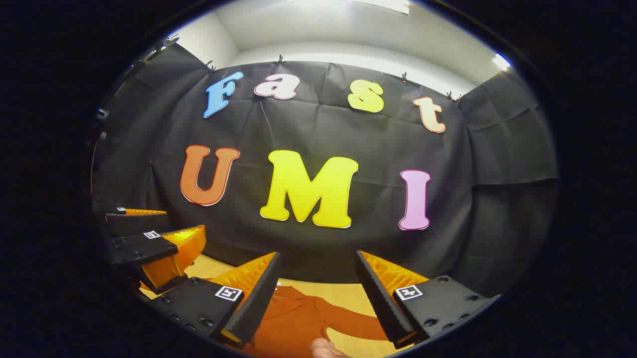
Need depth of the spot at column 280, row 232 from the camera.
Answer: The spot at column 280, row 232 sits about 62.1 cm away.
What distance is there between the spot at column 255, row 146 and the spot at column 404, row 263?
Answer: About 97.1 cm apart.
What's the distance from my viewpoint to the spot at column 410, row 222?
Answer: The camera is 62.1 cm from the spot at column 410, row 222.
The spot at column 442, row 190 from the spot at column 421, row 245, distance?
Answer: ~33.0 cm
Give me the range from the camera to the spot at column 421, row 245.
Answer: It's about 62.0 cm away.
